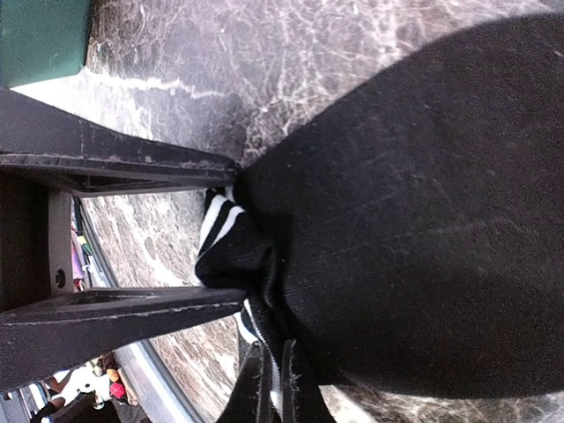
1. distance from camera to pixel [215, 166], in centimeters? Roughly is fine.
Approx. 9 cm.
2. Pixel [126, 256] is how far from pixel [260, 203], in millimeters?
Approx. 186 mm.
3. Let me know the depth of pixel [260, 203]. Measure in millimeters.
Approx. 91 mm.
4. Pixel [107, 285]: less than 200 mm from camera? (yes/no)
No.
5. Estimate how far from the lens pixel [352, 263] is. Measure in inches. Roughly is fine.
Approx. 3 in.
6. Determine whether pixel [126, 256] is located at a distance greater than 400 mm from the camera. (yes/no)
No.
